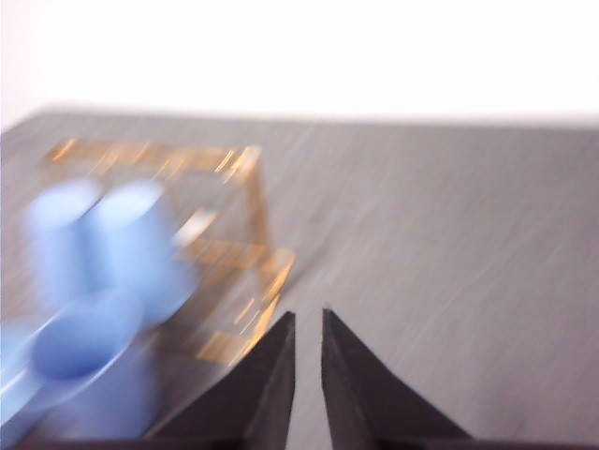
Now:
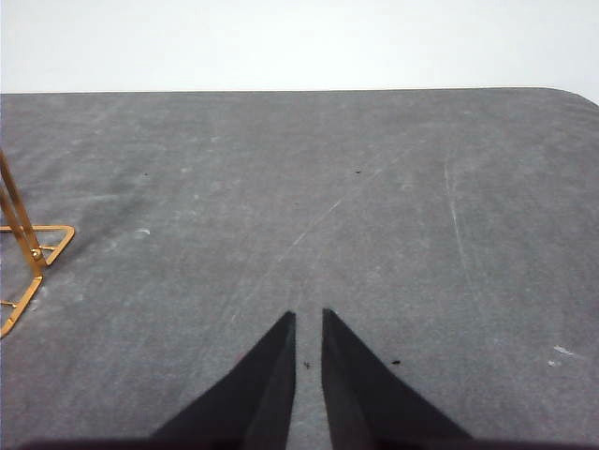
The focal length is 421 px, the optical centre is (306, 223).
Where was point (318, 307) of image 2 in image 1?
[469, 360]
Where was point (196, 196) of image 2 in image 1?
[376, 236]
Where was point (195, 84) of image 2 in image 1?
[373, 110]
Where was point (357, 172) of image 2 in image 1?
[514, 228]
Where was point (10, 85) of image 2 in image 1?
[231, 103]
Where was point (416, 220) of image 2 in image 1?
[564, 290]
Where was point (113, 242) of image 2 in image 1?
[320, 271]
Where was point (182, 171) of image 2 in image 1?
[365, 208]
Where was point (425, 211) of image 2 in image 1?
[574, 281]
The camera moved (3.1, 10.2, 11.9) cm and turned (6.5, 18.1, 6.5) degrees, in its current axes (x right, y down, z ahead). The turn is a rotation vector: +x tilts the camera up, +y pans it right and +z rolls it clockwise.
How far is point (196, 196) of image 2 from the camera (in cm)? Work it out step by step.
Match in image 1: (376, 236)
Lens distortion: small
Without the rotation = (376, 236) rotated by (-6.5, -18.1, -6.5) degrees = (246, 284)
Parallax in y = 284 - 196 = 88 px
Pixels from centre = 284 - 223 = 61 px
Depth = (focal length · move down - pixels from centre · move ahead) / parallax = (421 · 10.2 - 61 · 11.9) / 88 = (4294.2 - 725.9) / 88 = 3568.3 / 88 = 40.5 cm
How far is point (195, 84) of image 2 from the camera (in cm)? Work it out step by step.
Match in image 1: (373, 110)
Lens distortion: small
Without the rotation = (373, 110) rotated by (-6.5, -18.1, -6.5) degrees = (229, 161)
Parallax in y = 161 - 84 = 77 px
Pixels from centre = 161 - 223 = -62 px
Depth = (focal length · move down - pixels from centre · move ahead) / parallax = (421 · 10.2 - (-62) · 11.9) / 77 = (4294.2 - (-737.8)) / 77 = 5032 / 77 = 65.4 cm
